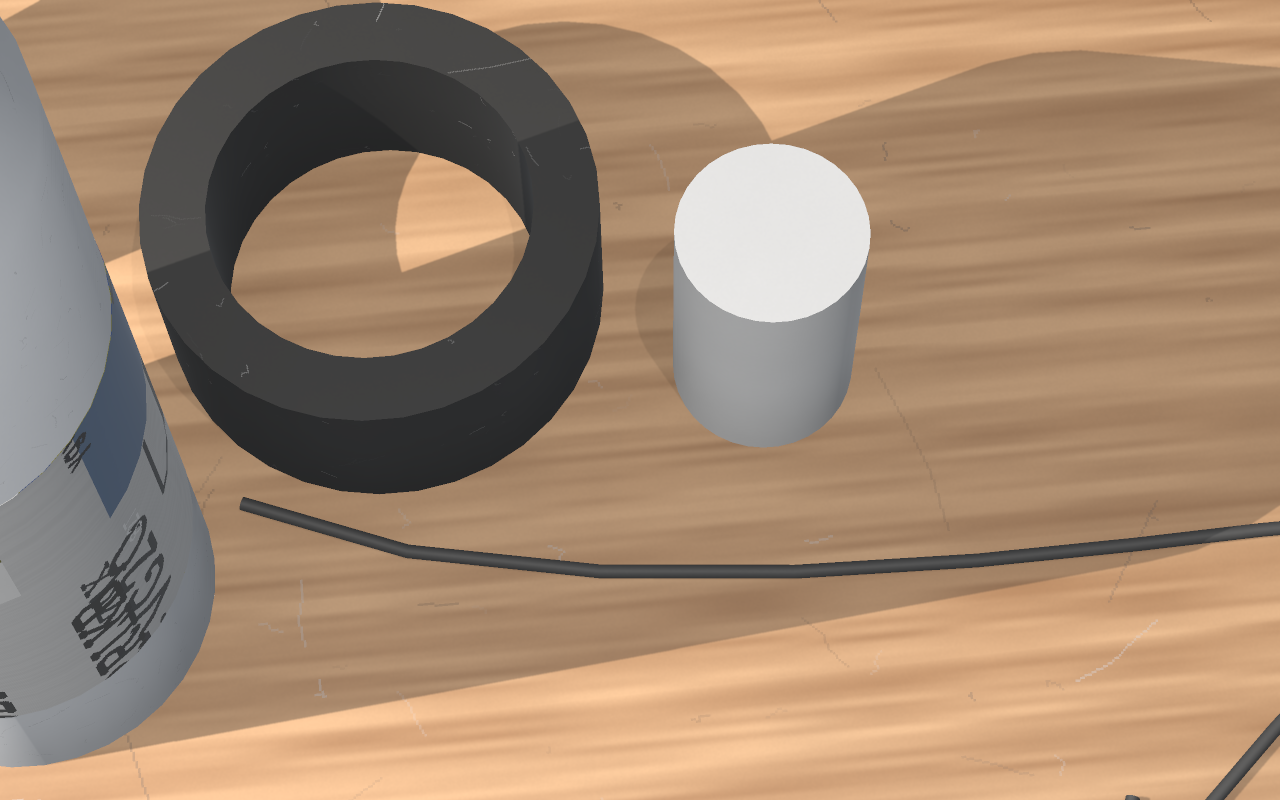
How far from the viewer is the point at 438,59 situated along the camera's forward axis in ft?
2.492

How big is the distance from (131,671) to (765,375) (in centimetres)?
15.7

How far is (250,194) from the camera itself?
785 mm

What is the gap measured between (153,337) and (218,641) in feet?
0.262

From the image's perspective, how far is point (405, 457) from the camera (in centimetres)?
74.9

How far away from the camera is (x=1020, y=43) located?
2.671 feet

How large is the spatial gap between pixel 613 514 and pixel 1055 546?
10.5 cm

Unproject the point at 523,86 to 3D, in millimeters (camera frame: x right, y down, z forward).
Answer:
(-27, -74, 757)

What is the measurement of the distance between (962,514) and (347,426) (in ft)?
0.490

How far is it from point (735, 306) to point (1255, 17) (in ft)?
0.627

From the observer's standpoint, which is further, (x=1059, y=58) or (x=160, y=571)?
(x=1059, y=58)

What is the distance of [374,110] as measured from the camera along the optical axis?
0.784 metres

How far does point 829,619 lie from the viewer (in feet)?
2.487

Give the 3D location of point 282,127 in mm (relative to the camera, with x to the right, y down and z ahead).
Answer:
(-86, -65, 774)

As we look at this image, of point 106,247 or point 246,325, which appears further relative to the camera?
point 106,247

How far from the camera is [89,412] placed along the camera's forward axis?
0.613 metres

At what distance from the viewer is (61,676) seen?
69.5 cm

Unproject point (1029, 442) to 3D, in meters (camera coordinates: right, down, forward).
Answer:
(0.093, 0.010, 0.774)

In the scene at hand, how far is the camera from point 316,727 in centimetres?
74.9

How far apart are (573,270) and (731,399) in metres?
0.048
